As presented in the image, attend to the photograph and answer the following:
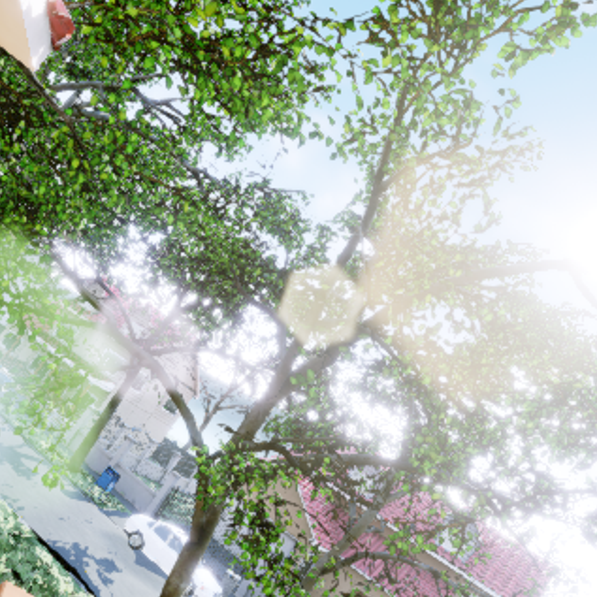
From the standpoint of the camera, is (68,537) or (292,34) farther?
(68,537)

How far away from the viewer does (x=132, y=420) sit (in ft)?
131

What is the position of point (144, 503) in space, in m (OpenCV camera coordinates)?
(-7.57, 9.96, 28.10)

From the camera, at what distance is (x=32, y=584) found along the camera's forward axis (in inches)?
502

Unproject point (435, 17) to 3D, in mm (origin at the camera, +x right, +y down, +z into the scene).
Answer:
(1644, -3447, 7801)

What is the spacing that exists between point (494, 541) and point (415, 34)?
35413 millimetres

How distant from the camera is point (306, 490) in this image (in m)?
30.9

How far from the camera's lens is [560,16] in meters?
7.07

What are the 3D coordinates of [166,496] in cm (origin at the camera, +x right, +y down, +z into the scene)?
(-643, 952, 2797)

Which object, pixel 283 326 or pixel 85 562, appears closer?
pixel 283 326

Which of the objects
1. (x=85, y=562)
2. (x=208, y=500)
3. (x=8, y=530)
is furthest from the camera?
(x=85, y=562)

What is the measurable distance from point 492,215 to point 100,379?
3221 cm

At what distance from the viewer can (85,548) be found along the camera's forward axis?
18246 mm

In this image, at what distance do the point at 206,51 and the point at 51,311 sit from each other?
440 centimetres

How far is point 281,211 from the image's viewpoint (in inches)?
854

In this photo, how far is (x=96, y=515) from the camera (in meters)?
22.8

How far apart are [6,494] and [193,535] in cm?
943

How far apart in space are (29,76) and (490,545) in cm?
3548

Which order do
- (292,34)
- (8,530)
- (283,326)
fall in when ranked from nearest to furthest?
1. (292,34)
2. (283,326)
3. (8,530)

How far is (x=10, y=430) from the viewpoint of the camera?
26.5m

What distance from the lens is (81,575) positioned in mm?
16059

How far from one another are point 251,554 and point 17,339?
1455 inches

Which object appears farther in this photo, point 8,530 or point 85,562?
point 85,562
